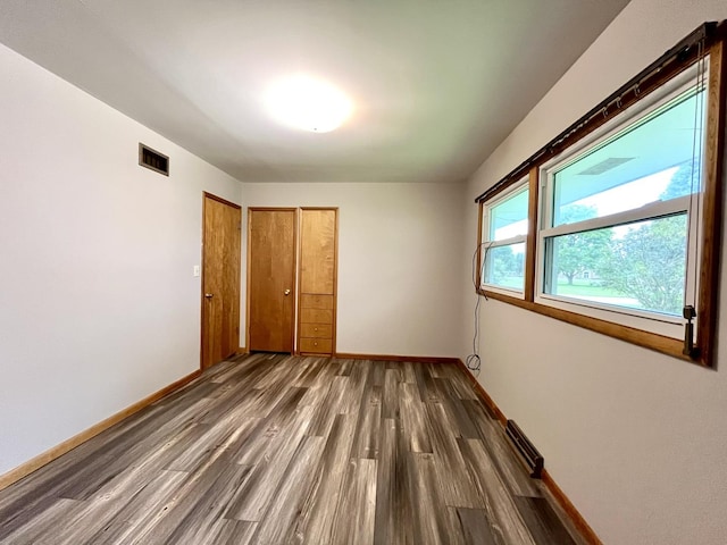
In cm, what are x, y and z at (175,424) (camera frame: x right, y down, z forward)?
(-153, 123, 234)

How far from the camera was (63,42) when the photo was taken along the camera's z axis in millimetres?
1555

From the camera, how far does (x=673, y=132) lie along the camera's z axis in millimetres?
1108

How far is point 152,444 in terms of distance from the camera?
207 cm

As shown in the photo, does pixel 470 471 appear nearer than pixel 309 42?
No

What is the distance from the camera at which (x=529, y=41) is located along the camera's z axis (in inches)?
57.4

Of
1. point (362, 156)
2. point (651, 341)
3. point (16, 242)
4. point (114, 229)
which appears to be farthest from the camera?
point (362, 156)

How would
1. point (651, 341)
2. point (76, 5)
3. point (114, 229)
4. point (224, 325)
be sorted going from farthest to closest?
point (224, 325)
point (114, 229)
point (76, 5)
point (651, 341)

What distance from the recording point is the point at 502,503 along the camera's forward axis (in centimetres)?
159

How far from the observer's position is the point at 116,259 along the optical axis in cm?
232

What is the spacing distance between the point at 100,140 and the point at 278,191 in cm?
223

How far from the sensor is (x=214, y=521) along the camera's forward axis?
1.45 metres

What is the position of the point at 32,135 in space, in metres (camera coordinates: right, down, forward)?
(-2.00, -0.83, 1.74)

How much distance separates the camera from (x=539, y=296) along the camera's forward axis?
1.98 meters

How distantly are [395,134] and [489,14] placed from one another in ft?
4.15

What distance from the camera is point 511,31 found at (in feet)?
4.59

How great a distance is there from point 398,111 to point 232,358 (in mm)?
3723

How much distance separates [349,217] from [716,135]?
11.6ft

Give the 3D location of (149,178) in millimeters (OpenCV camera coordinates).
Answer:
(-1963, -859, 2639)

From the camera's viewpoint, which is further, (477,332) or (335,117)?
(477,332)

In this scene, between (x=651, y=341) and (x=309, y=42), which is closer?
(x=651, y=341)

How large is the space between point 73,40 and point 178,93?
1.75ft

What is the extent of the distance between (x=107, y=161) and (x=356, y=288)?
2.92 m
